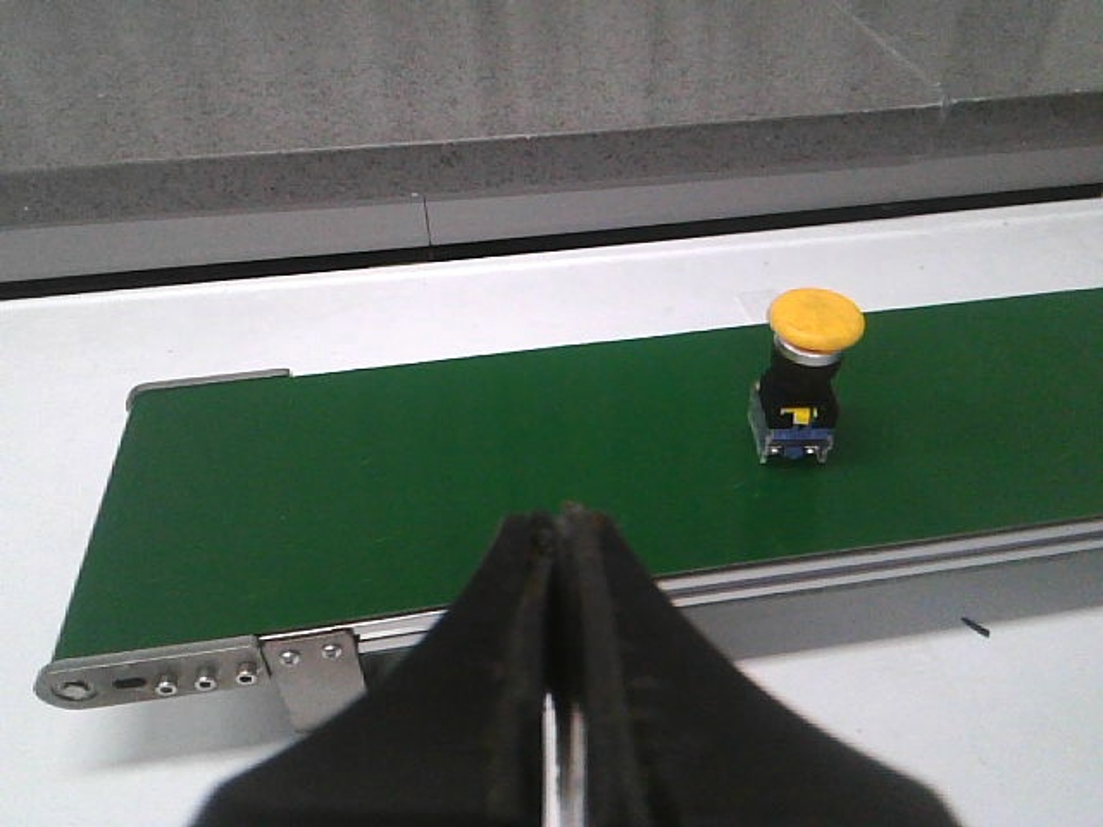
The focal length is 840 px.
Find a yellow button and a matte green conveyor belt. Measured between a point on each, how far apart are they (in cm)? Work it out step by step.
Yellow button: pixel (810, 317), depth ≈ 34.7 cm
Matte green conveyor belt: pixel (304, 500), depth ≈ 37.1 cm
Difference in the image plane ≈ 22.8 cm
Depth difference = 37.1 − 34.7 = 2.4 cm
Total distance = √(difference in the image plane² + depth difference²) = √(22.8² + 2.4²) = 22.9 cm
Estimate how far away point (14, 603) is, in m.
0.411
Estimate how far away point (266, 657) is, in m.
0.323
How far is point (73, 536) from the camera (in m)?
0.443
